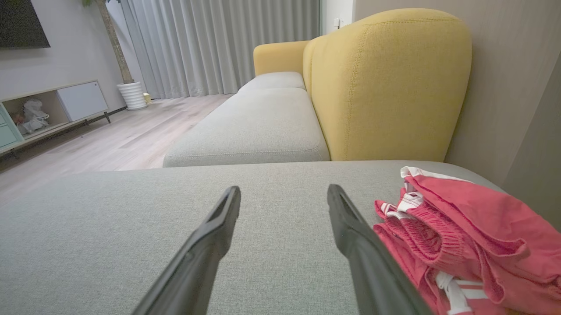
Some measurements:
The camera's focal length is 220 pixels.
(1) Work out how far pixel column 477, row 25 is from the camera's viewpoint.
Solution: Approx. 0.48 metres
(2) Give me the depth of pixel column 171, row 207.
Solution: Approx. 0.37 metres
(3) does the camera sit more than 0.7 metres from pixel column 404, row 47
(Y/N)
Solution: N
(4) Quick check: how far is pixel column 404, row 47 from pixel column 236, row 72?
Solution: Approx. 3.64 metres
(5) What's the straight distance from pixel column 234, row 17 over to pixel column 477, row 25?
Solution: Approx. 3.63 metres
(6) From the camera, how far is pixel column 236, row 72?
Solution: Approx. 3.65 metres
